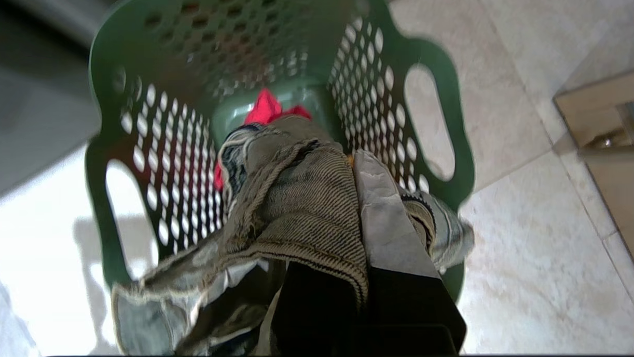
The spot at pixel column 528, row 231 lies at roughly 65.0 centimeters from the camera.
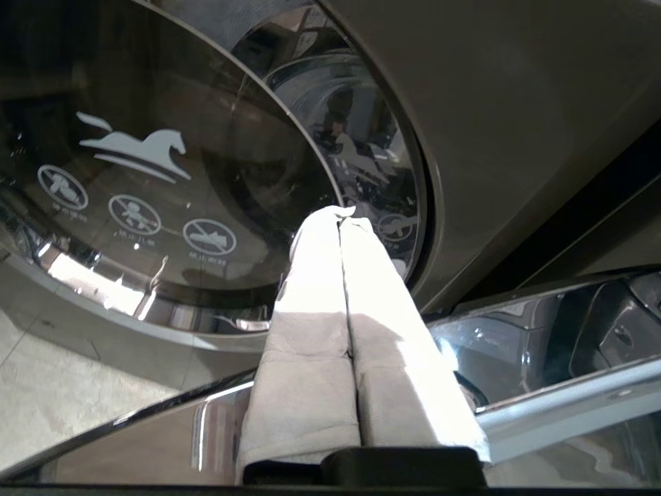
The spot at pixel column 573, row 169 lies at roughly 28.9 centimeters from the camera.
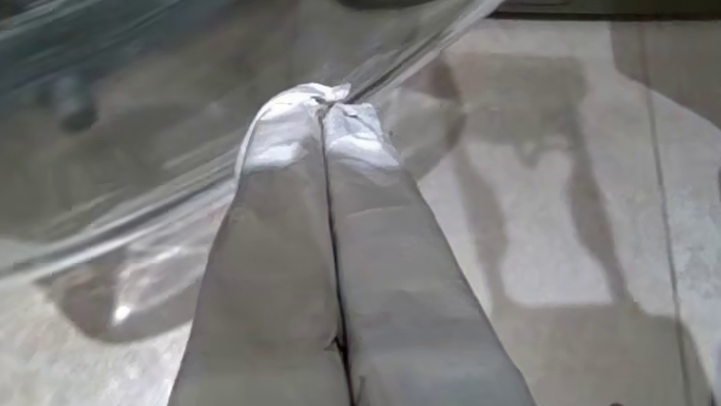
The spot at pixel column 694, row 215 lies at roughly 77.9 centimeters from the camera.
